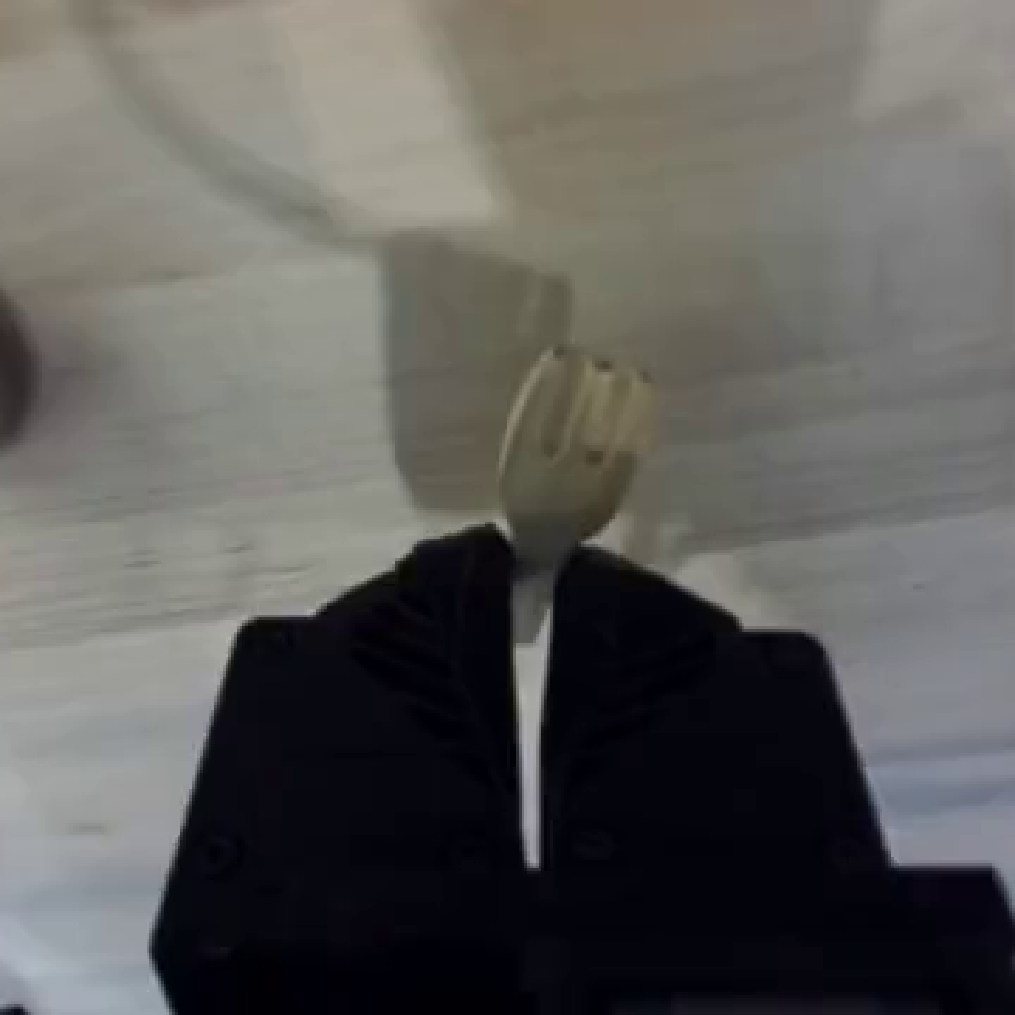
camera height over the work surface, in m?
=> The camera is at 0.193 m.
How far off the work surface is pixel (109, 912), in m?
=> It's 0.000 m up.
